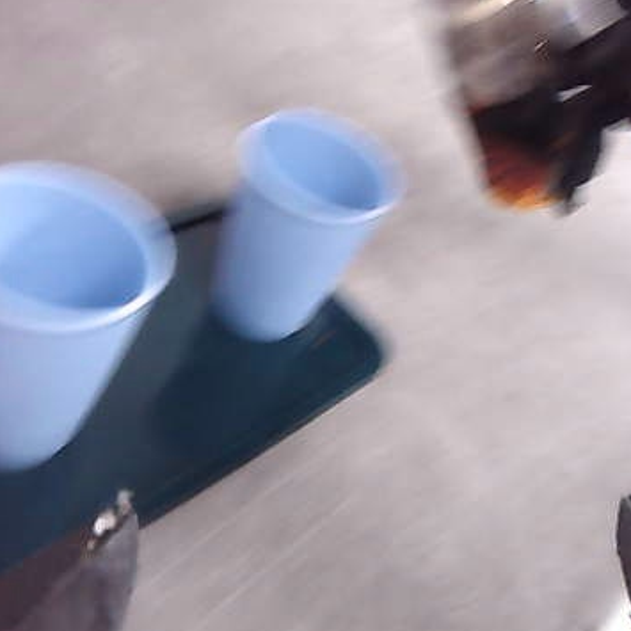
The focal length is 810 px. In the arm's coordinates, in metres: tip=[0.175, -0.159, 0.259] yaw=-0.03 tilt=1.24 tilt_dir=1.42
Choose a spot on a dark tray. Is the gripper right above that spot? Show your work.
Dark tray: at (311, 375)
Spot straight below the gripper: below the picture
Gap right in the picture ≈ 0.041 m
Gap up in the picture ≈ 0.279 m
Picture right, in the arm's axes = (cos(yaw), sin(yaw)) = (cos(-0.03), sin(-0.03)) = (1.000, -0.030)
Picture up, in the arm's axes = (-sin(yaw), cos(yaw)) = (0.030, 1.000)
Move = gap right × picture right + gap up × picture up = 0.041 × (1.000, -0.030) + 0.279 × (0.030, 1.000) = (0.049, 0.278) m
Goal = tip + move = (0.175, -0.159) + (0.049, 0.278) = (0.224, 0.119) m
Length of the move = √(0.049² + 0.278²) = 0.282 m
Lined up (within 0.02 m)? 0.282 ≥ 0.02, so no
